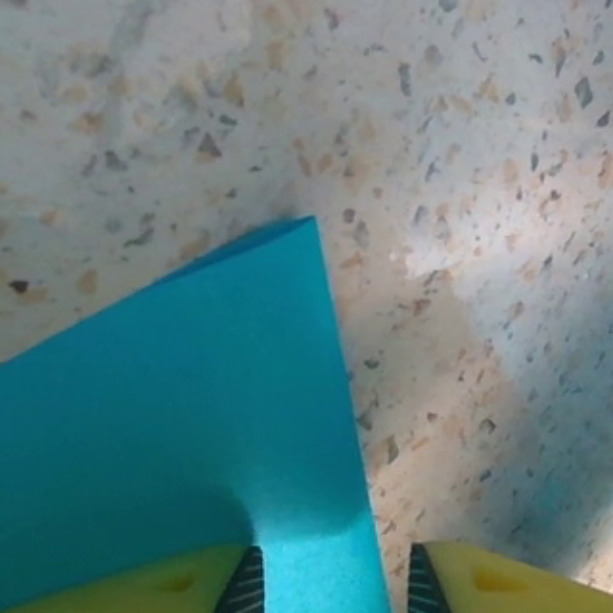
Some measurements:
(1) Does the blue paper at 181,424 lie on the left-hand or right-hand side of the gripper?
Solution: The blue paper at 181,424? left.
